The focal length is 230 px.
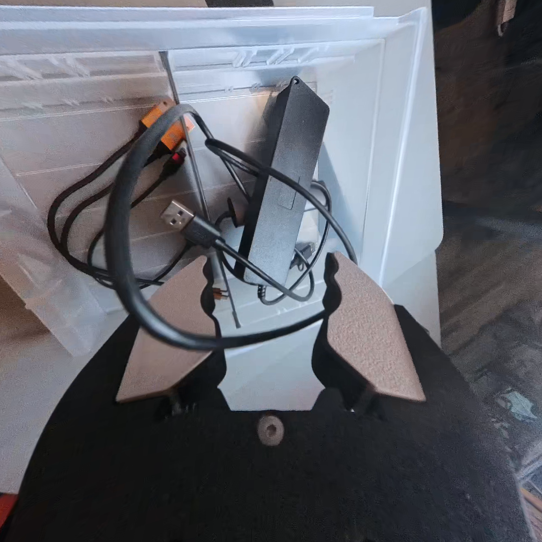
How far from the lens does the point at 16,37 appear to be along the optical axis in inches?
3.59

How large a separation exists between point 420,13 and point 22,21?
0.187 metres

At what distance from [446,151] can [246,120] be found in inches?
55.75

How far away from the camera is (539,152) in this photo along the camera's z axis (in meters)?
1.377

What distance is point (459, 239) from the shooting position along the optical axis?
155.6 centimetres

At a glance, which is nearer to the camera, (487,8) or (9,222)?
(9,222)

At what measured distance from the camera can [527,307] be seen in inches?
97.52

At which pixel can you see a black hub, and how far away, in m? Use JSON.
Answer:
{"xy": [299, 137], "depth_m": 0.195}

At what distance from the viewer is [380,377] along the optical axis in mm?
64

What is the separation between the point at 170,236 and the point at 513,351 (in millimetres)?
4086

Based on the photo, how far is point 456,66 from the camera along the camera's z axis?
0.983 meters

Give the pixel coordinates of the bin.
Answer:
[404, 146]

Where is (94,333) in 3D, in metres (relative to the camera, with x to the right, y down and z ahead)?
(-0.174, 0.062, 0.224)

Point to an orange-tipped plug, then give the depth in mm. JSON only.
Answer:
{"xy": [176, 135], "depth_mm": 190}

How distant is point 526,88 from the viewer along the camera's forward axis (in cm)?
114.4

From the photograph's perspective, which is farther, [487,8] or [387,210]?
[487,8]

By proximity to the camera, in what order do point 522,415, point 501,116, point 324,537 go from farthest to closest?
point 522,415 → point 501,116 → point 324,537

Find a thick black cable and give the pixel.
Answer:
[123,234]

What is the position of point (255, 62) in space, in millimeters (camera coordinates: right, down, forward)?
(-10, -137, 149)

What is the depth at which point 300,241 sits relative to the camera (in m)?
0.288

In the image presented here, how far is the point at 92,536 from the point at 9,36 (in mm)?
164
